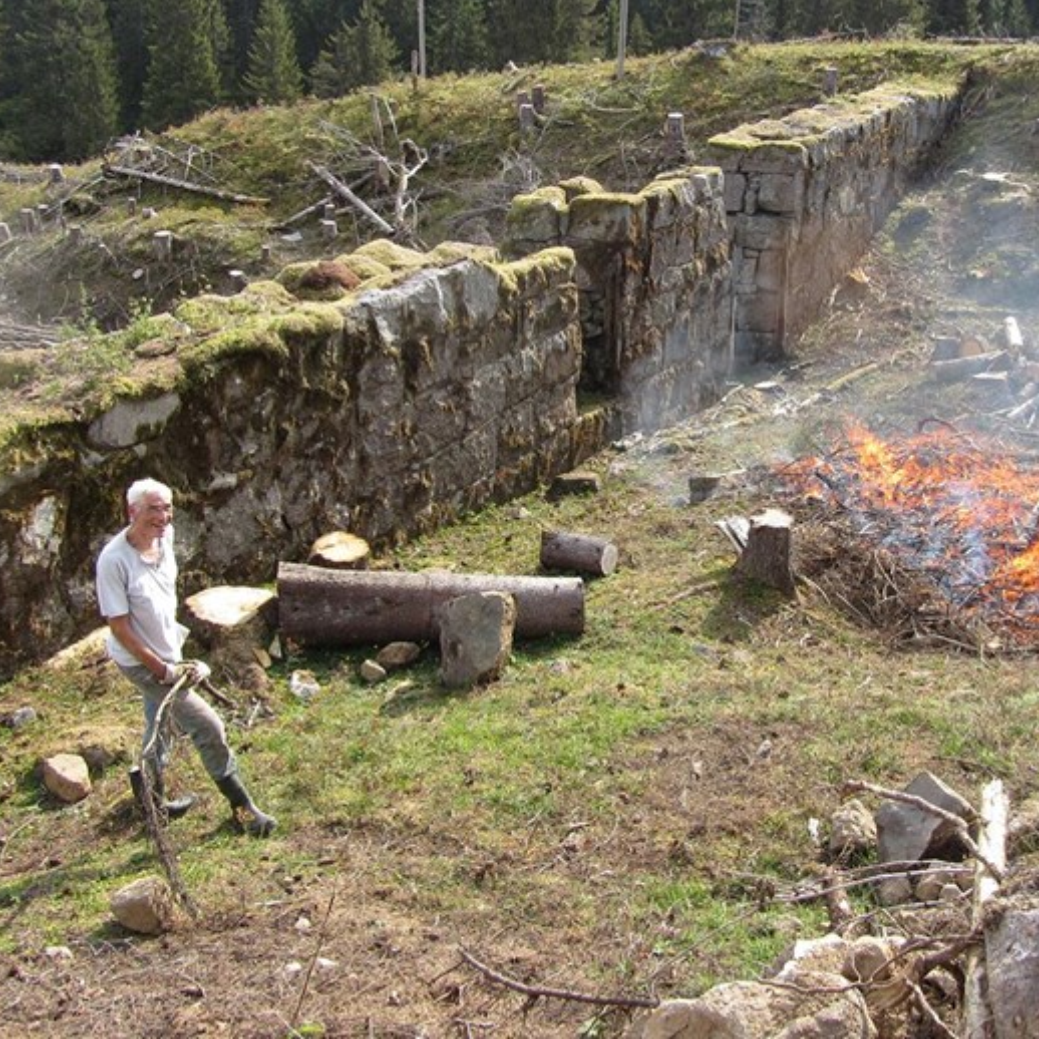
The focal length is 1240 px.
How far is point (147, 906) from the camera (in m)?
4.902
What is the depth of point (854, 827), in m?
5.523
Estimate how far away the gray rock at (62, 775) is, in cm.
605.7
